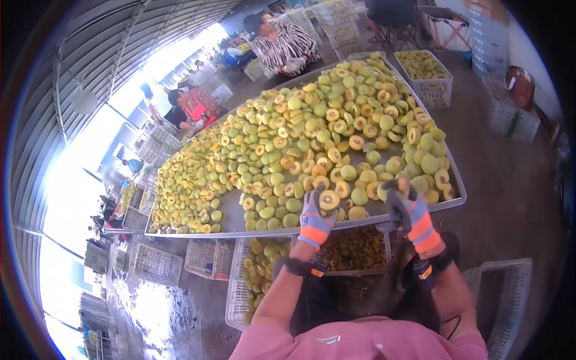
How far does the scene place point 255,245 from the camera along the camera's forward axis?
96.1 cm

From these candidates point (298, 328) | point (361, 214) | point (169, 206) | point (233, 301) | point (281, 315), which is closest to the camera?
point (281, 315)

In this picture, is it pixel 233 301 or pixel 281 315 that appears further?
pixel 233 301

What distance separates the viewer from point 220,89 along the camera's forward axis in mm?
3334

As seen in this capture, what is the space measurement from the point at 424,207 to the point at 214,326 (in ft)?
5.18

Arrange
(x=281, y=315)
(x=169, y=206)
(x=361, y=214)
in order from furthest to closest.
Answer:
(x=169, y=206) > (x=361, y=214) > (x=281, y=315)

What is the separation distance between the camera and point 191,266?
1.19m

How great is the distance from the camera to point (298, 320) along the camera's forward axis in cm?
40.7

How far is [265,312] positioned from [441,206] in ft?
1.79

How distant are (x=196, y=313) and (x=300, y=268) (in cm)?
155.2

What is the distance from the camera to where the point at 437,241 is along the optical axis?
0.884 feet

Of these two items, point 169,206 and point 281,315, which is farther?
point 169,206

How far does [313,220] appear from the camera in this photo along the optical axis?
16.75 inches

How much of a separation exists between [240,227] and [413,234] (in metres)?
0.78

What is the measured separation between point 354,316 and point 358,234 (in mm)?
429

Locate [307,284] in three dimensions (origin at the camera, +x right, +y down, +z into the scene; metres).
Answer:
(0.037, 0.230, 0.409)

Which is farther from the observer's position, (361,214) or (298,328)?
(361,214)

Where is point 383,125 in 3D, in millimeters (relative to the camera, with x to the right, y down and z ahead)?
(356, -255, 625)

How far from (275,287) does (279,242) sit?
22.67 inches

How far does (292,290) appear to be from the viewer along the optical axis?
0.39 metres

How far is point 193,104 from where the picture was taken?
1889 millimetres

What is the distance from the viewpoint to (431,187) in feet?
1.43

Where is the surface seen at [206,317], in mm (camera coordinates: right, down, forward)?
(-722, 1069, 1155)
